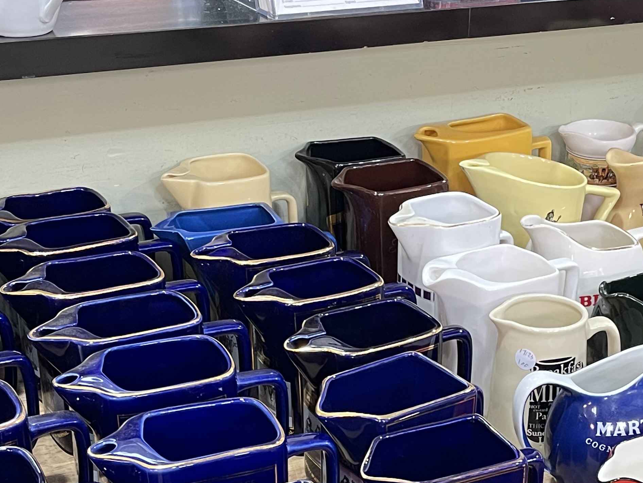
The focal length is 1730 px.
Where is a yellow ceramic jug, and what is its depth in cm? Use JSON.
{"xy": [531, 189], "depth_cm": 160.2}
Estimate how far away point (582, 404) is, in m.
1.337
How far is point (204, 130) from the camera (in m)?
1.667
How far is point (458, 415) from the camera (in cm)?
128.8
